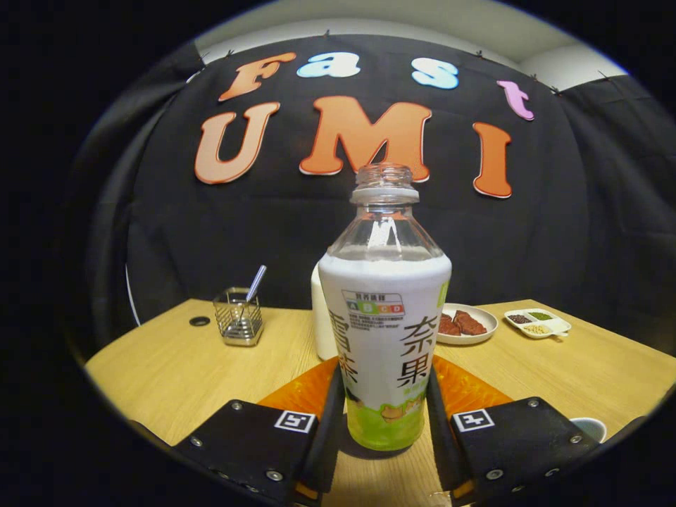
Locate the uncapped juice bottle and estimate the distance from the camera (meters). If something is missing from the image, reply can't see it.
<385, 331>, 0.081 m
